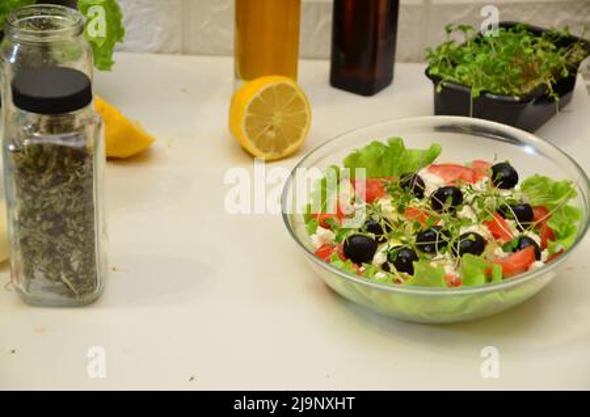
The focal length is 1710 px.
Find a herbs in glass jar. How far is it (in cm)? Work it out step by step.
Location: (55, 188)
Edge pixels: (50, 70), (58, 306)
Apparent size = sqrt((58 - 50)^2 + (306 - 70)^2) = 236 px
True size: about 14.8 cm
Depth = focal length * true size / apparent size = 1710 * 14.8 / 236 = 107.2 cm
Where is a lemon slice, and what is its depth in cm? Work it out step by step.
Location: (270, 117)
Edge pixels: (269, 76), (272, 159)
Apparent size = sqrt((272 - 269)^2 + (159 - 76)^2) = 83 px
True size: about 6.2 cm
Depth = focal length * true size / apparent size = 1710 * 6.2 / 83 = 127.7 cm
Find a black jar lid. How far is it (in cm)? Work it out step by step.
Location: (51, 91)
Edge pixels: (12, 91), (91, 91)
Apparent size = 91 - 12 = 79 px
True size: about 4.8 cm
Depth = focal length * true size / apparent size = 1710 * 4.8 / 79 = 103.9 cm
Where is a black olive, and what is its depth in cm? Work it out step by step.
Location: (432, 239)
Edge pixels: (416, 244), (450, 234)
Apparent size = sqrt((450 - 416)^2 + (244 - 234)^2) = 35 px
True size: about 2.3 cm
Depth = focal length * true size / apparent size = 1710 * 2.3 / 35 = 112.4 cm
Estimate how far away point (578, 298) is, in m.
1.14
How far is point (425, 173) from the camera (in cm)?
119.6
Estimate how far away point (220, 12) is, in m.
1.45
